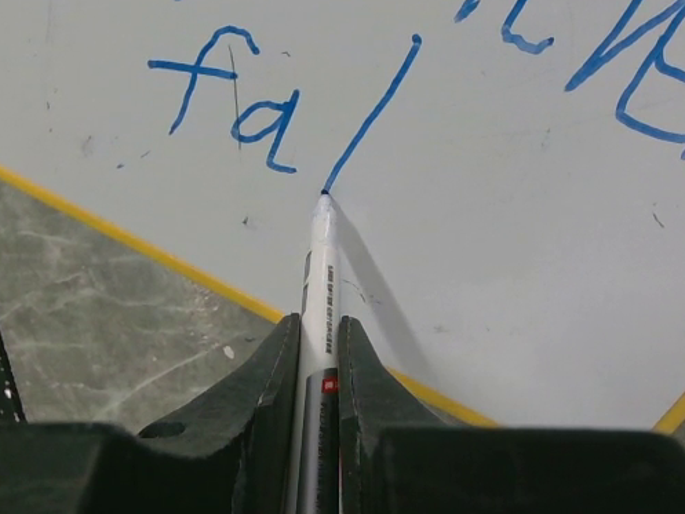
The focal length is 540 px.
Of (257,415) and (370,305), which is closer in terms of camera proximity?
(257,415)

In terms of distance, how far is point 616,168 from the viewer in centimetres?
14.8

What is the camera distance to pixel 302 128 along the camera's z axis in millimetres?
172

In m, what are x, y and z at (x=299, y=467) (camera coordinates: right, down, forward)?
(-0.008, 0.041, 0.105)

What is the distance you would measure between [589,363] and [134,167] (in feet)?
0.547

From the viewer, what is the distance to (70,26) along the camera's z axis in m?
0.184

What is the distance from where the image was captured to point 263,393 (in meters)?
0.094

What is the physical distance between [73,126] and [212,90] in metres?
0.060

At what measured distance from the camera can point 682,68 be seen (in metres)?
0.137

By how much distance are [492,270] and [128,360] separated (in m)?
0.251

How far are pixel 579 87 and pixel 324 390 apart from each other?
0.341 ft

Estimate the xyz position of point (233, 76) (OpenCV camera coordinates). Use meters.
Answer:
(-0.035, -0.058, 0.173)

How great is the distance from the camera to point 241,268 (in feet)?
0.636

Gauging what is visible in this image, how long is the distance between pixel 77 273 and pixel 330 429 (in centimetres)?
29.0

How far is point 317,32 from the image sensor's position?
16.1cm

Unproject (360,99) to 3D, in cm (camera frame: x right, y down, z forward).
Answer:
(0.5, -4.7, 16.3)

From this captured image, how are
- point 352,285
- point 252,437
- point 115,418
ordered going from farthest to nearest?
point 115,418 > point 352,285 > point 252,437

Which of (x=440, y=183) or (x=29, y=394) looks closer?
(x=440, y=183)

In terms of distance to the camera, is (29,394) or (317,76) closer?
(317,76)

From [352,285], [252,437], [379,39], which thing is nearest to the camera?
[252,437]

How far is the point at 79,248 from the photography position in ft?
1.135

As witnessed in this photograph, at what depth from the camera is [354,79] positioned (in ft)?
0.532

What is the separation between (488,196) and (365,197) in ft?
0.123
